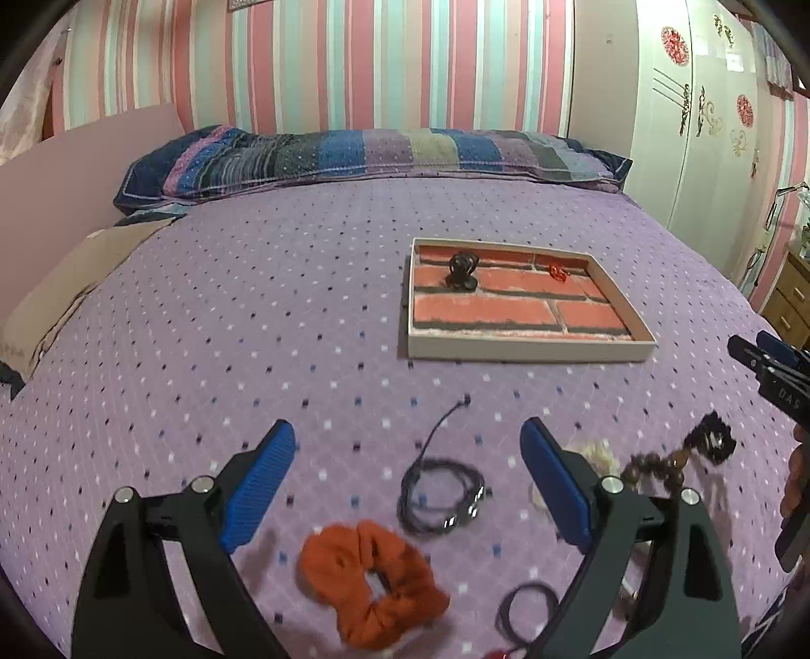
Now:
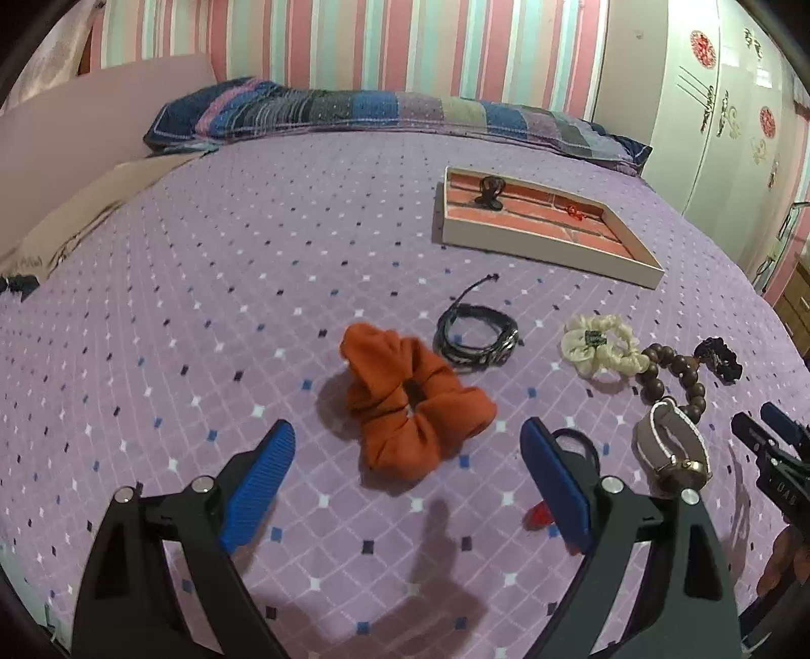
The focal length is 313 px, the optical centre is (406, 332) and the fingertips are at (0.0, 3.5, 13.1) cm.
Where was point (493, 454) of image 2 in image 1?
[454, 614]
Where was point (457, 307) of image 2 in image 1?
[421, 464]
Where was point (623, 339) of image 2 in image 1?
[603, 465]
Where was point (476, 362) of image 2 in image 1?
[440, 527]
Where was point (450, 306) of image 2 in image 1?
[414, 461]
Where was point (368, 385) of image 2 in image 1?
[329, 596]
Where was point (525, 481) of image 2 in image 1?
[483, 631]
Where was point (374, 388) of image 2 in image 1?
[335, 597]
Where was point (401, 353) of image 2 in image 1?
[359, 553]
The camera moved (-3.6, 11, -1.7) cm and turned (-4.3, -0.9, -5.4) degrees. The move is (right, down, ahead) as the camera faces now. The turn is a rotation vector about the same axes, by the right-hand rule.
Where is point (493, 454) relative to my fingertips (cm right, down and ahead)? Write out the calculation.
Match in image 1: (454, 614)
Lens distortion: too large to triangulate
Estimated depth ≈ 17.8 cm
Right of the camera ≈ 5.4 cm
Down from the camera ≈ 7.6 cm
Offset = (right, down, depth) − fingertips = (5.4, 7.6, 17.8) − (0.0, 3.5, 13.1) = (5.4, 4.1, 4.7) cm
Between the fingers? no
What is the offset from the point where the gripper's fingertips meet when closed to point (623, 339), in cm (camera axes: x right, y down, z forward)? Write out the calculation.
Match in image 1: (603, 465)
Lens distortion: too large to triangulate
Estimated depth ≈ 23.6 cm
Right of the camera ≈ 20.0 cm
Down from the camera ≈ 0.6 cm
Offset = (right, down, depth) − fingertips = (20.0, 0.6, 23.6) − (0.0, 3.5, 13.1) = (20.0, -2.9, 10.5) cm
Between the fingers? no
